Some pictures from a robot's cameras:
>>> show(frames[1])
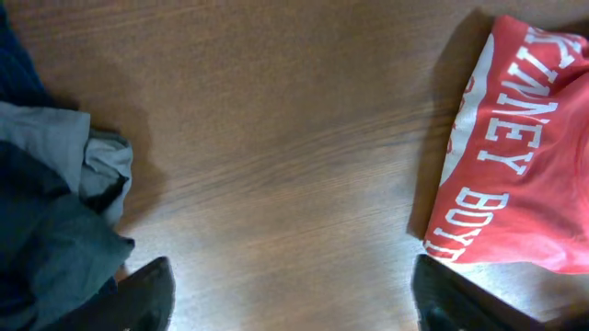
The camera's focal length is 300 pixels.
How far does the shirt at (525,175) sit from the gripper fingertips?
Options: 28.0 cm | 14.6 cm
28.0 cm

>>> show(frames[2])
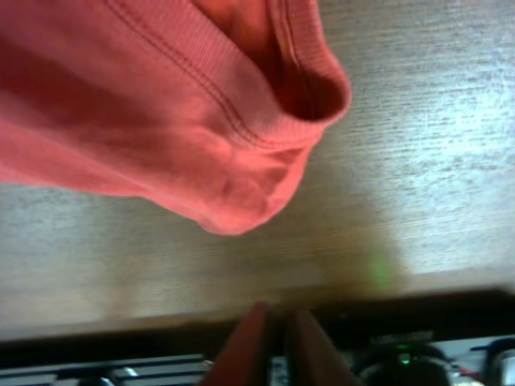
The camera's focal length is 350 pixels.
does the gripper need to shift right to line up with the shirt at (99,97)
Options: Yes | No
No

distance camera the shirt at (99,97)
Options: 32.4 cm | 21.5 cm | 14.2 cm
14.2 cm

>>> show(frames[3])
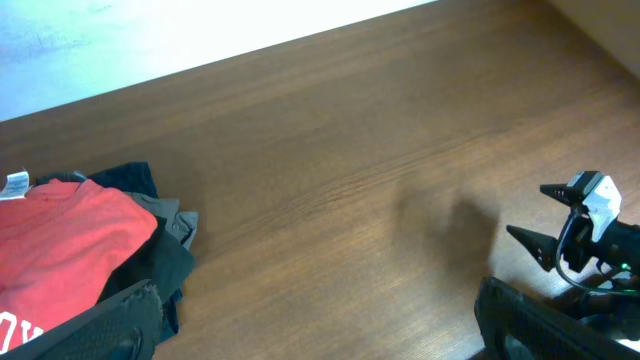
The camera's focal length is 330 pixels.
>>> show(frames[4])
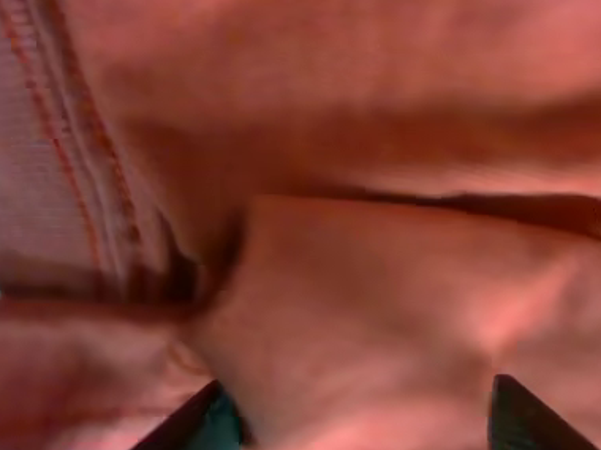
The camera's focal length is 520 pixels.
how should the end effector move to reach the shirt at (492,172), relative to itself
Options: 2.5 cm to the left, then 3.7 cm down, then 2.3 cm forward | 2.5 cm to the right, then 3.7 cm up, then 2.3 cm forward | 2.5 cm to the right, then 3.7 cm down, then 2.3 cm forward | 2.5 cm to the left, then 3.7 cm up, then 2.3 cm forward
2.5 cm to the right, then 3.7 cm up, then 2.3 cm forward

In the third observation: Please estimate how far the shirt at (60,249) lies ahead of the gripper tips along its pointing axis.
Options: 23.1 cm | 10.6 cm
23.1 cm

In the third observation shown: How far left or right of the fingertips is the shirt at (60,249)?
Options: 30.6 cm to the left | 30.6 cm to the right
30.6 cm to the left

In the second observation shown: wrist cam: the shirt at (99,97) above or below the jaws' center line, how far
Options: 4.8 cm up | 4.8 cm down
4.8 cm up

